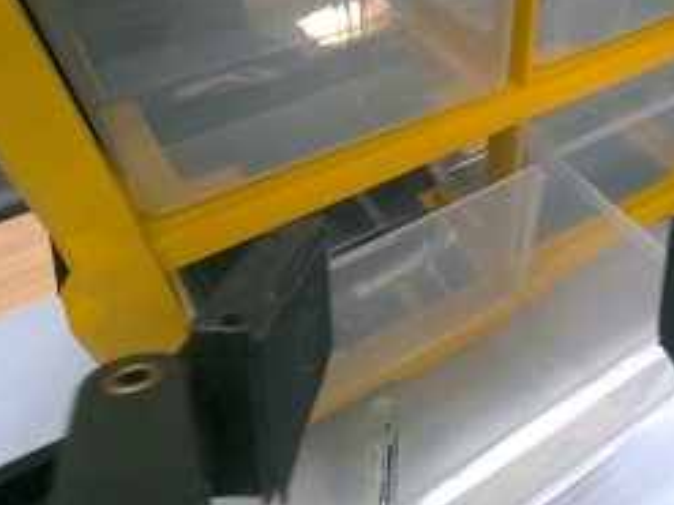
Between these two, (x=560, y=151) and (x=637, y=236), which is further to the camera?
(x=560, y=151)

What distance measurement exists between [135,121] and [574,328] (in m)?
0.20

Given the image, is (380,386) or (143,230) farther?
(380,386)

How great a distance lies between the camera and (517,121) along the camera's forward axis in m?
0.19

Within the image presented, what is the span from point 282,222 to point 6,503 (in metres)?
0.11

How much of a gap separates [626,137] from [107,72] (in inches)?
7.88

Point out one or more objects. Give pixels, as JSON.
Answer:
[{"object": "clear drawer", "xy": [497, 350]}]

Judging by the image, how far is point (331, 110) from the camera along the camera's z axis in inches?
6.33

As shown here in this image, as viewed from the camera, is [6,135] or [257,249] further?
[6,135]

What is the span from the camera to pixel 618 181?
0.836 ft

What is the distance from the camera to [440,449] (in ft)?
0.76

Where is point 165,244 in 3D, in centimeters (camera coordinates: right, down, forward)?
(-4.2, -0.2, 15.8)

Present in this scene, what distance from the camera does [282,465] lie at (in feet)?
0.26

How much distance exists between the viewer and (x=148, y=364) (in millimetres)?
73

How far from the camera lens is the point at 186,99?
141 millimetres

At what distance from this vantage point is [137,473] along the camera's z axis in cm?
5.8

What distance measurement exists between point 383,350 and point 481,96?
3.87 inches

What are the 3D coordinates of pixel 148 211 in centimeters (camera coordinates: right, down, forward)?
(-4.6, -1.0, 15.6)
